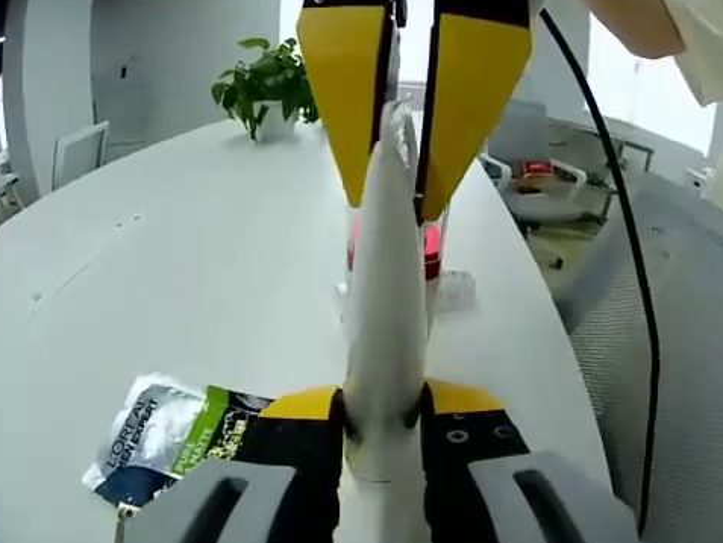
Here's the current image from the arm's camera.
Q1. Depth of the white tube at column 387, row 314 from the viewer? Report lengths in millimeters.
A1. 72mm

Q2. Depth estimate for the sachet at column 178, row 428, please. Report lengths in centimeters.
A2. 16.9cm

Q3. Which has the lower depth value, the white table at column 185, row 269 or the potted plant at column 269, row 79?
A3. the white table

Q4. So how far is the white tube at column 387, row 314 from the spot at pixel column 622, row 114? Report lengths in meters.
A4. 3.029m

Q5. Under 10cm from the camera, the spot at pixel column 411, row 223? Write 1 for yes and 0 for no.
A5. 1

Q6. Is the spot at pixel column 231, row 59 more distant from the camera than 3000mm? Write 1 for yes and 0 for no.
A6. 0

